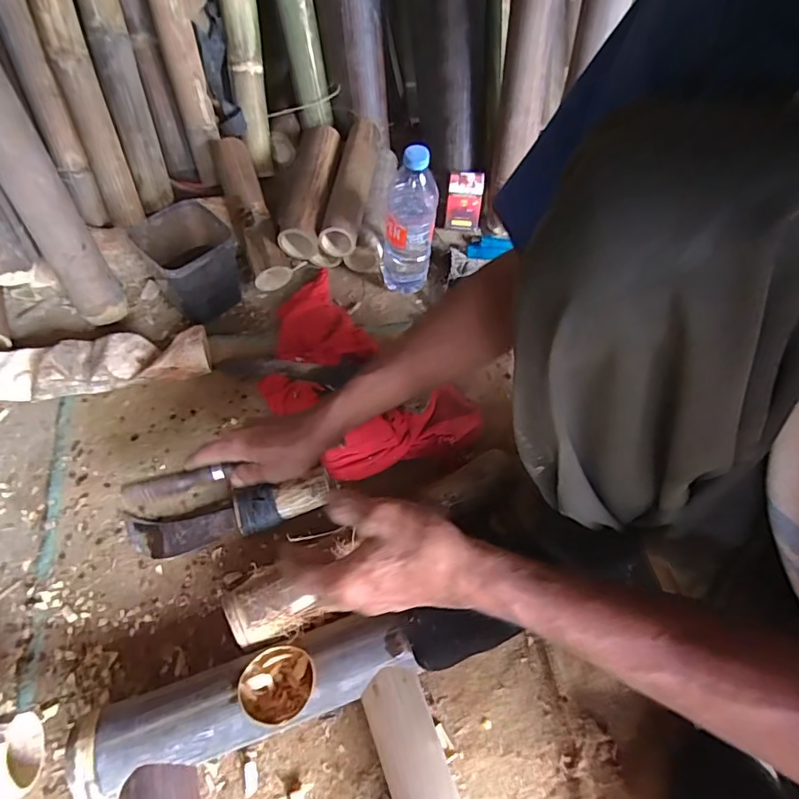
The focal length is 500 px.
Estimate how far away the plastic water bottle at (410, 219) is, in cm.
72.0
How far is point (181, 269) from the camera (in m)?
0.660
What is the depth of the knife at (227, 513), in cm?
58.4
